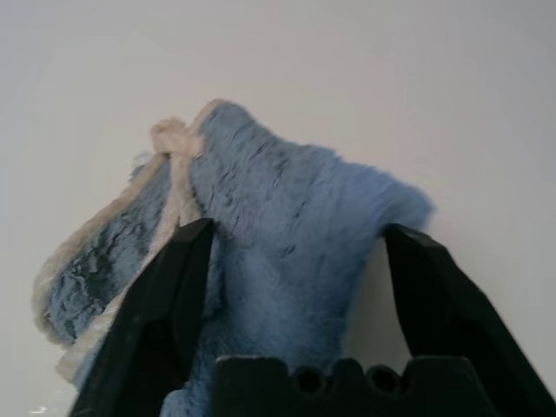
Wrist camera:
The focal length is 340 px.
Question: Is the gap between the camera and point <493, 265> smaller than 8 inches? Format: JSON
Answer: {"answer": true}

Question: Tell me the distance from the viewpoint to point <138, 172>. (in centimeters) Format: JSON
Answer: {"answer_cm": 15.0}

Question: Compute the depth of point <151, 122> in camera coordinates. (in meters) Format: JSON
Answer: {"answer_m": 0.159}

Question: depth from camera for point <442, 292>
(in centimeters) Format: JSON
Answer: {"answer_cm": 8.5}

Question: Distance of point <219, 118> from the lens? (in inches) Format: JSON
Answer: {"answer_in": 5.6}

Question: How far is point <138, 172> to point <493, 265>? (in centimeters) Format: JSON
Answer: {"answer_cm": 15.3}

